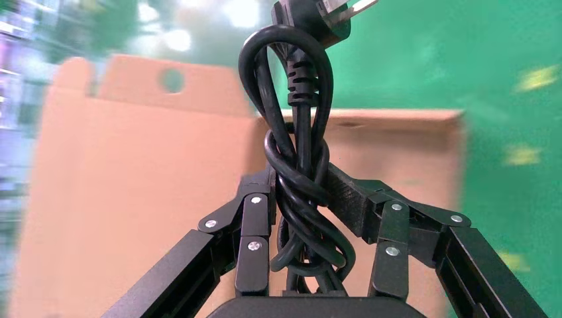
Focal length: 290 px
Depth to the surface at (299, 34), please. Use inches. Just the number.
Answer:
4.6
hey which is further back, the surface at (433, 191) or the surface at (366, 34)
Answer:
surface at (366, 34)
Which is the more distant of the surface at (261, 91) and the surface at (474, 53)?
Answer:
surface at (474, 53)
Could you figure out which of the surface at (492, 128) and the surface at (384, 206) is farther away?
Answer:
surface at (492, 128)
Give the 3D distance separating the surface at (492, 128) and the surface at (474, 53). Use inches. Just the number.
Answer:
2.3
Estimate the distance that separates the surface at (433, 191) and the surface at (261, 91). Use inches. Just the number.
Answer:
6.5
